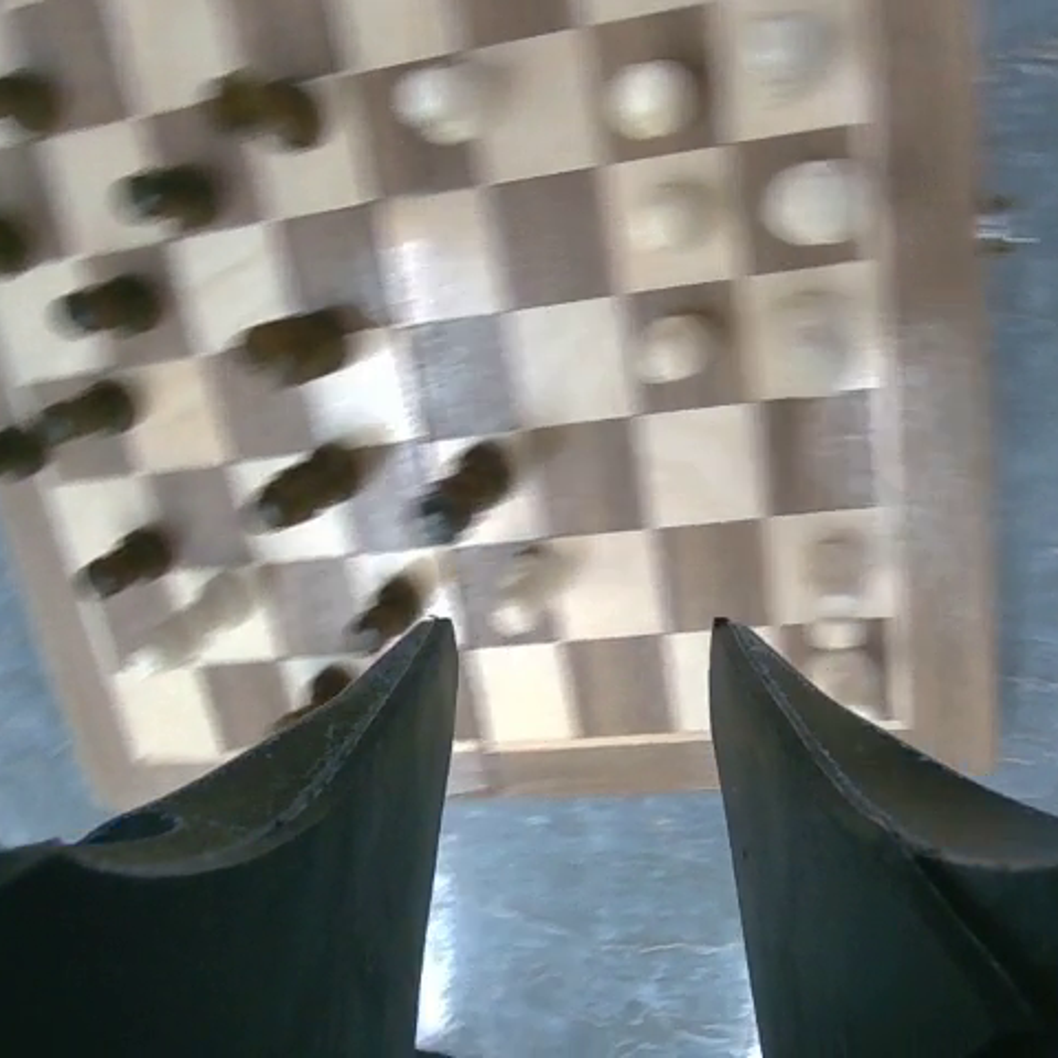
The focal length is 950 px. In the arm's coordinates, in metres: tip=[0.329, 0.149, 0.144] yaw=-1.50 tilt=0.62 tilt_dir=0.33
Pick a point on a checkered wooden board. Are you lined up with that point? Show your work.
Checkered wooden board: pixel (684, 486)
Going straight down, the gripper lands at: (657, 484)
Error right in the image ~ 0.008 m
Error up in the image ~ -0.001 m
Image right, in the arm's axes = (cos(yaw), sin(yaw)) = (cos(-1.50), sin(-1.50)) = (0.071, -0.997)
Image up, in the arm's axes = (-sin(yaw), cos(yaw)) = (0.997, 0.071)
Move = error right * image right + error up * image up = 0.008 * (0.071, -0.997) + (-0.001) * (0.997, 0.071) = (0.000, -0.008) m
New position = tip + move = (0.329, 0.149) + (0.000, -0.008) = (0.329, 0.141) m
Distance to move = sqrt(0.000**2 + (-0.008)**2) = 0.008 m
Lined up (within 0.02 m)? 0.008 < 0.02, so yes
